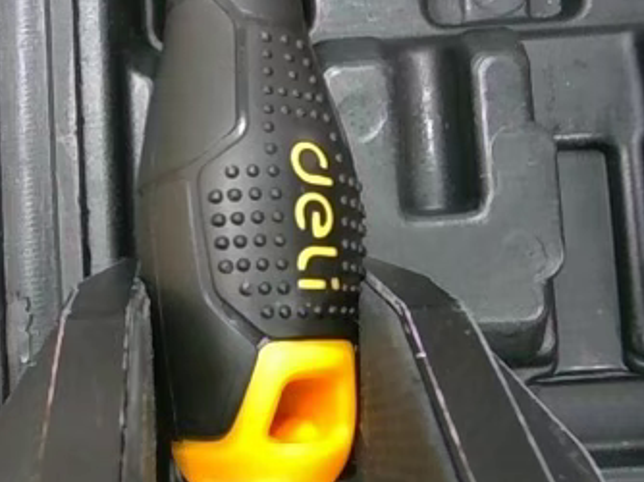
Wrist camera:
From the camera's point of view, how much farther is the spot at pixel (425, 87) than the spot at pixel (182, 415)? 3.2 centimetres
Which is nearer in depth, the flat-blade screwdriver seen at (232, 151) or the spot at pixel (430, 253)? The flat-blade screwdriver seen at (232, 151)
What depth would a depth sensor at the camera report for the spot at pixel (558, 20)? 12.4 centimetres
Estimate the real-world distance between the spot at pixel (430, 253) and the flat-blade screwdriver seen at (232, 151). 4.0 centimetres
Find the distance between the spot at pixel (421, 234) and the camera. 11.0 centimetres
Where along the depth axis is the spot at pixel (511, 213), counting from the camera? 11.0 centimetres
Can you tell how far the spot at pixel (469, 41) is from the camera? 11.3 centimetres
